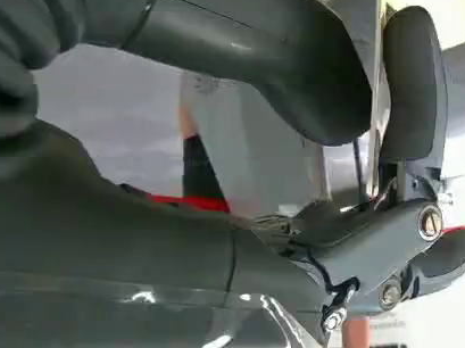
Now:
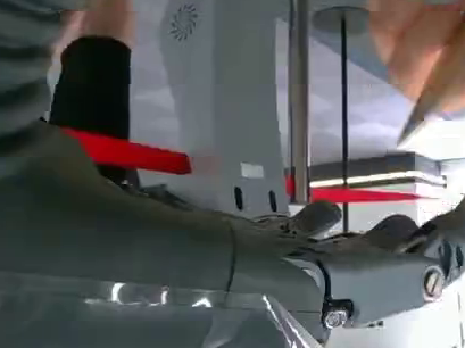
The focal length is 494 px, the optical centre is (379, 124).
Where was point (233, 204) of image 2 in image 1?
hidden
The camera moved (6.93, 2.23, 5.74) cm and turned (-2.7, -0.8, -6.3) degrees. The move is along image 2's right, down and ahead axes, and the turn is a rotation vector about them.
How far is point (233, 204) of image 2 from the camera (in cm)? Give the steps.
Same point in image 1: hidden, so can't triangulate
Depth ≈ 100.7 cm
